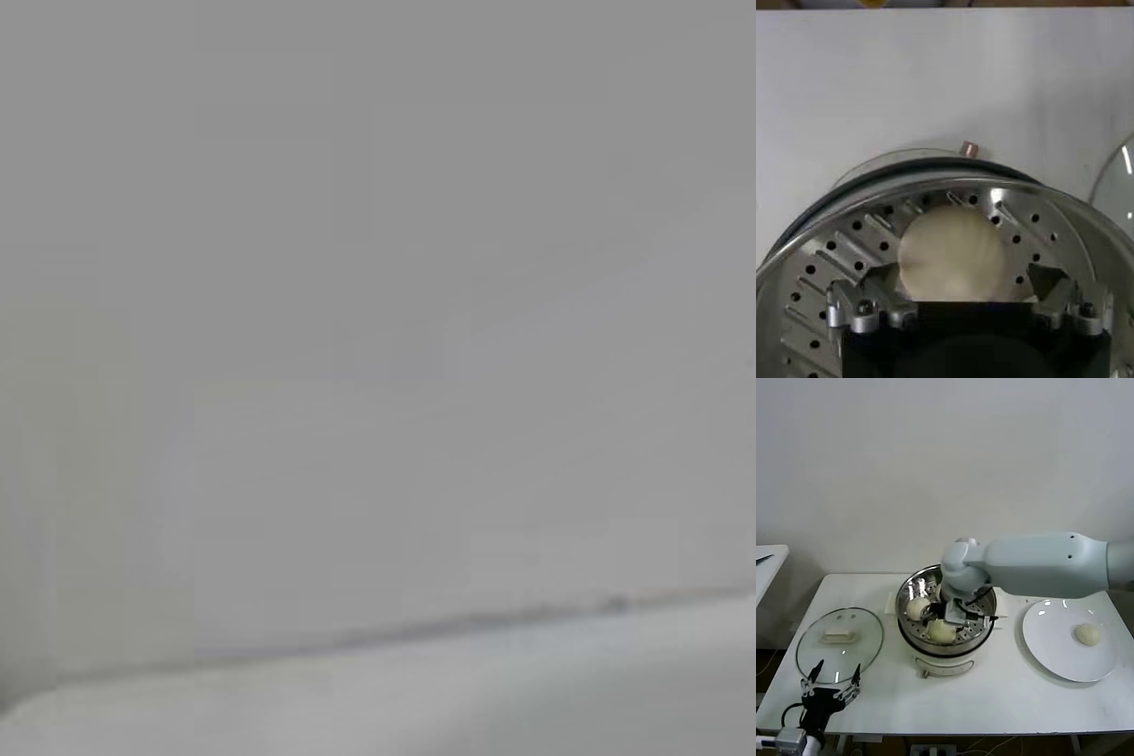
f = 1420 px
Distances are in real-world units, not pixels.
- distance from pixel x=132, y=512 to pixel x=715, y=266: 32 centimeters
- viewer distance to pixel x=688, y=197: 68 centimeters
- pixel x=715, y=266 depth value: 69 centimeters
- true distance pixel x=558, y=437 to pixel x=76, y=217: 26 centimeters
